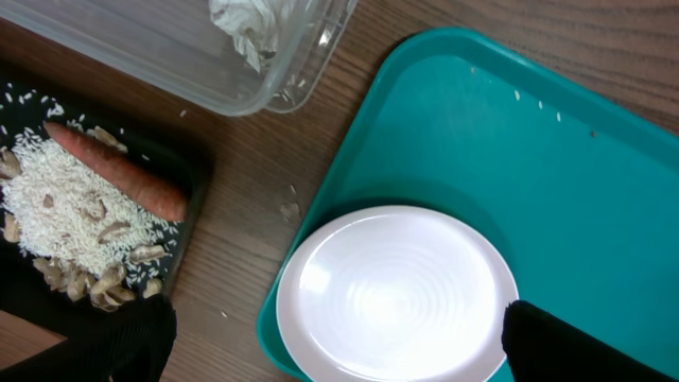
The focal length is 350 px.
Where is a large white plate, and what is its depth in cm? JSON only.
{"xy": [398, 292], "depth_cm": 28.5}
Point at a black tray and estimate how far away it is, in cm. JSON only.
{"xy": [196, 174], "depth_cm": 25.9}
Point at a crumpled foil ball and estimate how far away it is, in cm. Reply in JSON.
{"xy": [244, 25], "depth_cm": 19.9}
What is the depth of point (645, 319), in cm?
27.3
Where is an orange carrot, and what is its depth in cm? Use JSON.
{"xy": [117, 177], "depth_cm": 25.6}
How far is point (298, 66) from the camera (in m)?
0.242
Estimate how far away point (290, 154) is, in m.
0.264
